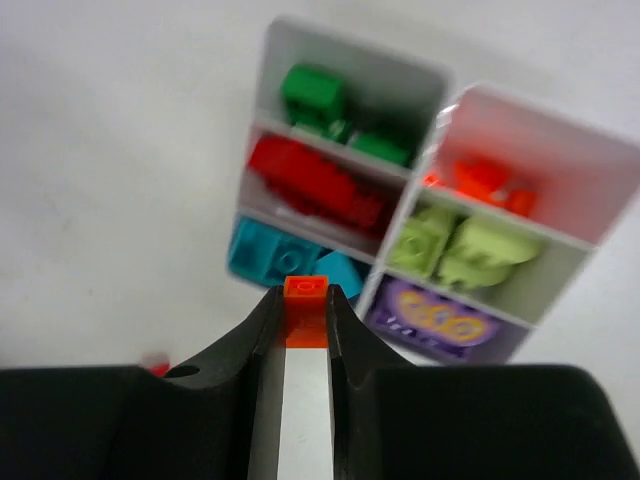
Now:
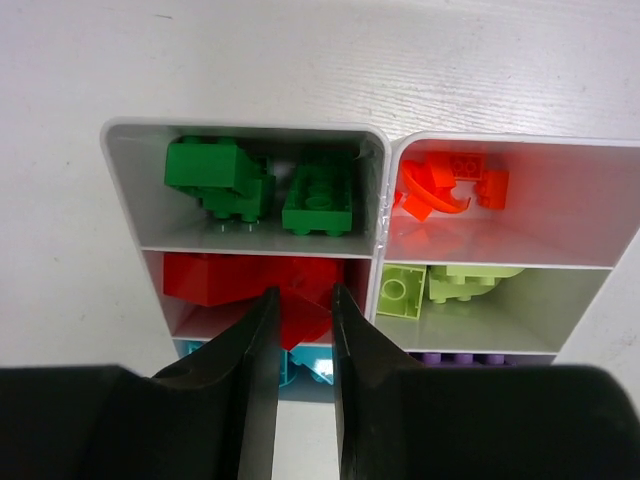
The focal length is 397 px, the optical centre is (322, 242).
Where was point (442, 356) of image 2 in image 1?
[439, 300]
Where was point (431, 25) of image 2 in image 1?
[507, 67]
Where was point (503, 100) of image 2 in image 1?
hidden
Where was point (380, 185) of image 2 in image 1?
[438, 117]
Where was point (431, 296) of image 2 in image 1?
[442, 272]
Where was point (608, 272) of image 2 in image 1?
[591, 251]
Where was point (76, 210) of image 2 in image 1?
[186, 120]
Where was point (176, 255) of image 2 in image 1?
[271, 137]
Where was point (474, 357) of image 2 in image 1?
[465, 311]
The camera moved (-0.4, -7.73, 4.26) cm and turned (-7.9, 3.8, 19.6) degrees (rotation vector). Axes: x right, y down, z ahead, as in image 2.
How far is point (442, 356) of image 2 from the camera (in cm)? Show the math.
Match in image 1: (439, 300)
Lens distortion: small
Without the rotation = (439, 300) rotated by (7.9, -3.8, -19.6) degrees = (414, 208)
Shift in y = 208 - 356 = -148 px
Pixels from centre = 208 - 242 = -34 px
Depth = (focal length * move down - pixels from centre * move ahead) / shift = (397 * (-7.73) - (-34) * 4.26) / (-148) = (-3068.81 - (-144.84)) / (-148) = -2923.97 / (-148) = 19.8 cm
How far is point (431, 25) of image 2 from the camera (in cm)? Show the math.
Match in image 1: (507, 67)
Lens distortion: small
Without the rotation = (507, 67) rotated by (7.9, -3.8, -19.6) degrees = (408, -49)
Shift in y = -49 - 25 = -74 px
Pixels from centre = -49 - 242 = -291 px
Depth = (focal length * move down - pixels from centre * move ahead) / shift = (397 * (-7.73) - (-291) * 4.26) / (-74) = (-3068.81 - (-1239.66)) / (-74) = -1829.15 / (-74) = 24.7 cm
